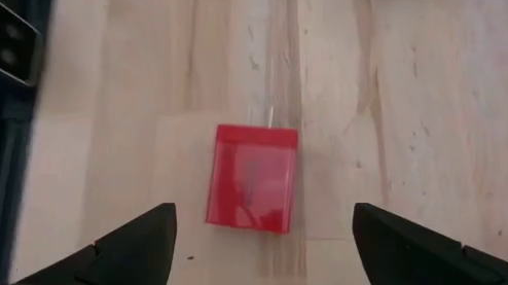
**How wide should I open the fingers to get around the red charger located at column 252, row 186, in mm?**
about 42mm

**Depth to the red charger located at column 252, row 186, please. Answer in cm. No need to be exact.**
about 17cm

